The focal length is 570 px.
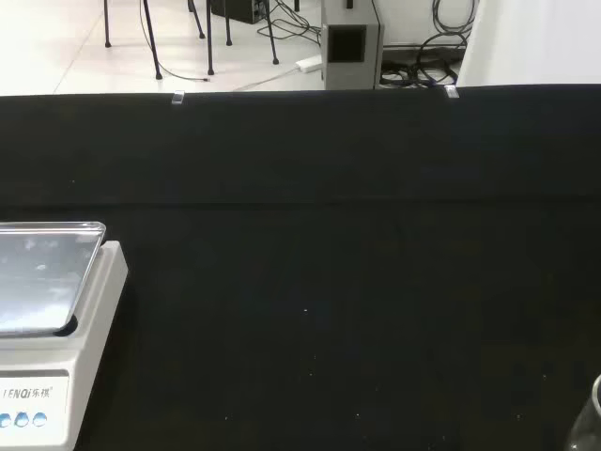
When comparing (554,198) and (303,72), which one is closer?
(554,198)

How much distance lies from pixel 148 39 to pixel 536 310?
2725 mm

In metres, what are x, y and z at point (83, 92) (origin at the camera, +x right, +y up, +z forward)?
(-0.963, 0.587, 2.533)

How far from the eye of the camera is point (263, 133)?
3.096 feet

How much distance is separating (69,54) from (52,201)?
90.10 inches

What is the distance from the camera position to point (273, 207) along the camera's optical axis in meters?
0.80

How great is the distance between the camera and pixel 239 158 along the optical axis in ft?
2.92

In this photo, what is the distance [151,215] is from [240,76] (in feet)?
6.56

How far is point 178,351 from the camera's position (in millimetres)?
610

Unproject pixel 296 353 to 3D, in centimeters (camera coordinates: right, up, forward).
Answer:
(-0.7, -13.5, 60.8)

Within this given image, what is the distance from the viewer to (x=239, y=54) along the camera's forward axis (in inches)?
111.96

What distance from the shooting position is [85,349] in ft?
1.83

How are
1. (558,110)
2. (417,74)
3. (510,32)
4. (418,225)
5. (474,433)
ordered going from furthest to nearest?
(417,74), (510,32), (558,110), (418,225), (474,433)

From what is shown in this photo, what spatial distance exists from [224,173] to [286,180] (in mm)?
95

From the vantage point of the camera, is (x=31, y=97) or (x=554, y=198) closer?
(x=554, y=198)

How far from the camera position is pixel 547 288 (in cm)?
68.2

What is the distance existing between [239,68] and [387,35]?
701 millimetres

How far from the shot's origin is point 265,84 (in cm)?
261.0

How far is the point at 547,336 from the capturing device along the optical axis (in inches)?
24.73

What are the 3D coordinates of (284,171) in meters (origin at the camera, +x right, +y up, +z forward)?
(-0.029, 0.083, 0.863)

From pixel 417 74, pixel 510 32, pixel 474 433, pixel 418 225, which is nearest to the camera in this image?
pixel 474 433

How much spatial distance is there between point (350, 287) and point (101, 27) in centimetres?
285.4

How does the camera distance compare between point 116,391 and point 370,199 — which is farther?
point 370,199
